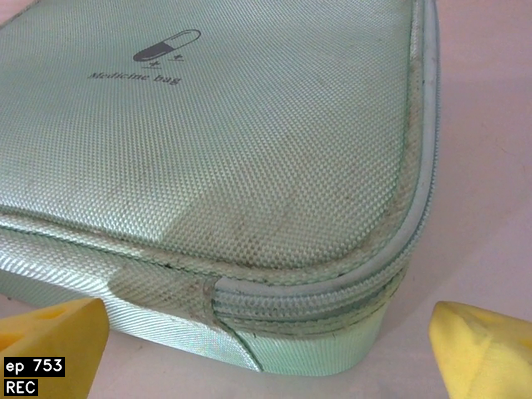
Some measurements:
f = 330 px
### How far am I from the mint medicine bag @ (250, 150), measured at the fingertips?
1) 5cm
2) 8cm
1) 5cm

